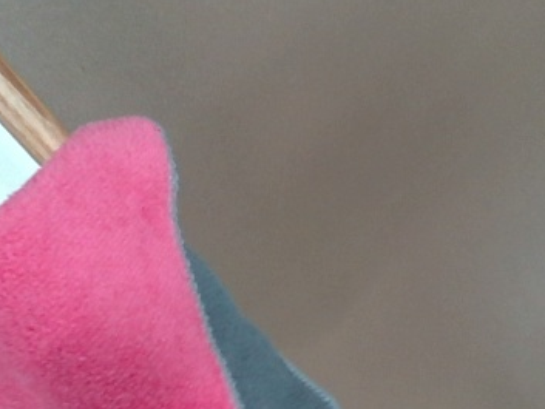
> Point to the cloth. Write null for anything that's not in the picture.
(84, 363)
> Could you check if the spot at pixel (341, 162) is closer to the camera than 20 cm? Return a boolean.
False
